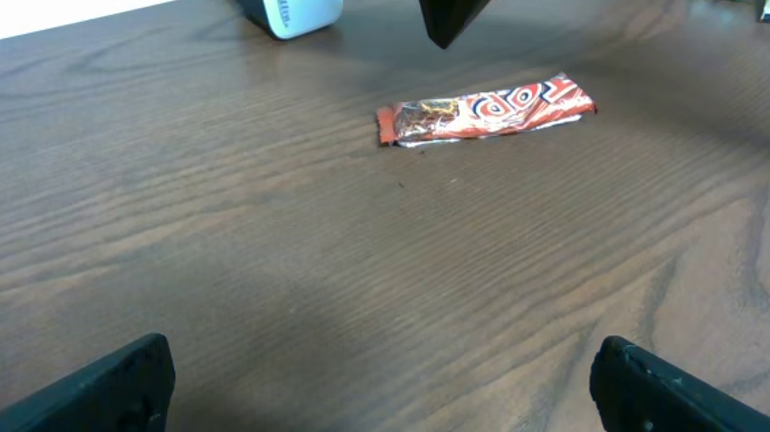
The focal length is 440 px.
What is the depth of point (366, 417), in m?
0.209
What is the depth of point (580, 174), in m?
0.325
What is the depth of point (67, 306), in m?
0.243
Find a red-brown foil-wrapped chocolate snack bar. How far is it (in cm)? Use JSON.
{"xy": [529, 108], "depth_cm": 34.9}
